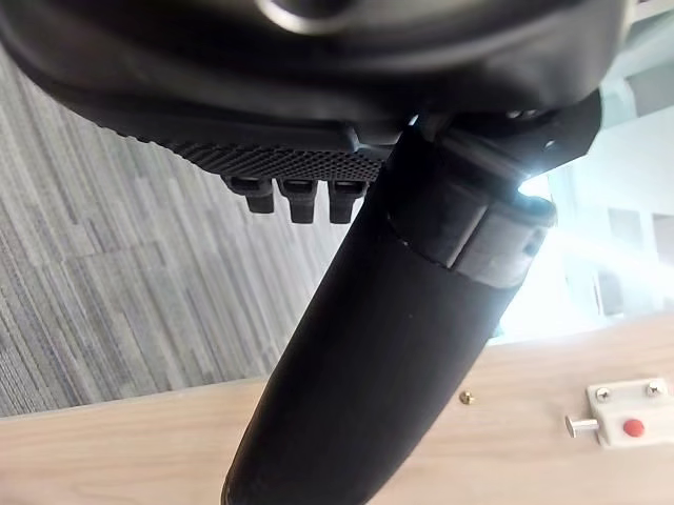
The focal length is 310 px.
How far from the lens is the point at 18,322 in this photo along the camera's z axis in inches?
23.53

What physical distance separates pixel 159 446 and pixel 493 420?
0.260m

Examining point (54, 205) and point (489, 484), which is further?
point (54, 205)

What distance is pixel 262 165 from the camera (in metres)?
0.085

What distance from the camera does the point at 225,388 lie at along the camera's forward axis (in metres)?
0.245

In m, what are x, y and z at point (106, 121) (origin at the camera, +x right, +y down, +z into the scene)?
(-0.036, -0.022, 0.047)

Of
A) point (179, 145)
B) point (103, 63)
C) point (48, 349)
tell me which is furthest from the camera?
point (48, 349)

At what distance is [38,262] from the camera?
0.658 m

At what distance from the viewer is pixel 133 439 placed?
270mm

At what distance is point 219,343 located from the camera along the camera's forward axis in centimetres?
106.6

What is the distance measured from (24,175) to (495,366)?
96.4 centimetres

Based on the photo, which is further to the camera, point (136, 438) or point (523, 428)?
point (136, 438)

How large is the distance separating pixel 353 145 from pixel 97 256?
3.091 feet

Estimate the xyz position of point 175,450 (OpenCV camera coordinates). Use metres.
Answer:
(-0.142, 0.148, 0.257)

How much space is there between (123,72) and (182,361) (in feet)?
3.386

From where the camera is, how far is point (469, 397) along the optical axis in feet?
0.618

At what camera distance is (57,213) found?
0.716 metres
